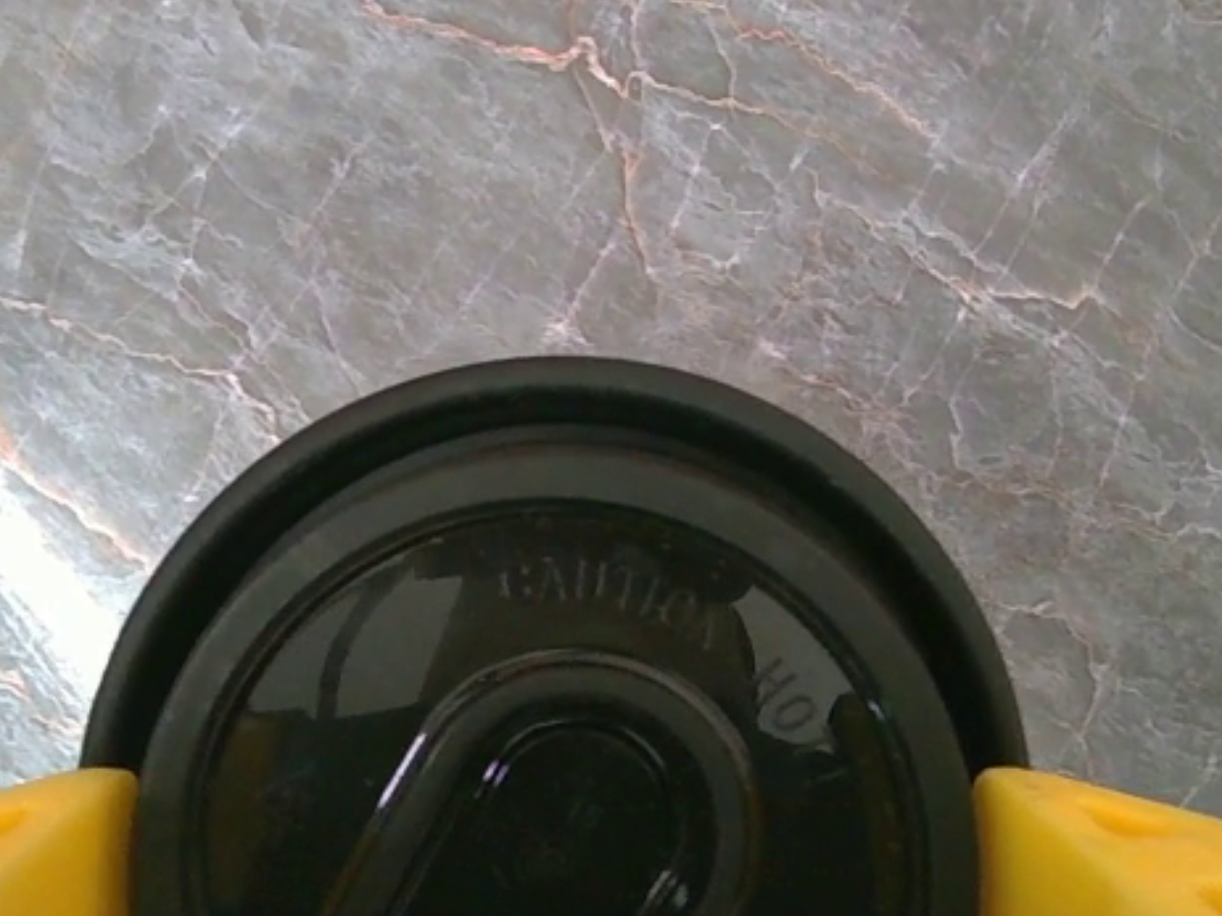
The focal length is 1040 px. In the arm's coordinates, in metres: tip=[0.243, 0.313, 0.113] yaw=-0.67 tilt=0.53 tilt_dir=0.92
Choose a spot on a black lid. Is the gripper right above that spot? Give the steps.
Black lid: pixel (579, 721)
Going straight down, the gripper lands at: (555, 817)
Offset right in the picture ~ 0.003 m
Offset up in the picture ~ 0.010 m
Picture right, in the arm's axes = (cos(yaw), sin(yaw)) = (cos(-0.67), sin(-0.67)) = (0.784, -0.621)
Picture up, in the arm's axes = (-sin(yaw), cos(yaw)) = (0.621, 0.784)
Move = offset right * picture right + offset up * picture up = 0.003 * (0.784, -0.621) + 0.010 * (0.621, 0.784) = (0.009, 0.006) m
Target = tip + move = (0.243, 0.313) + (0.009, 0.006) = (0.252, 0.319) m
Distance to move = sqrt(0.009**2 + 0.006**2) = 0.011 m
Lined up (within 0.02 m)? 0.011 < 0.02, so yes
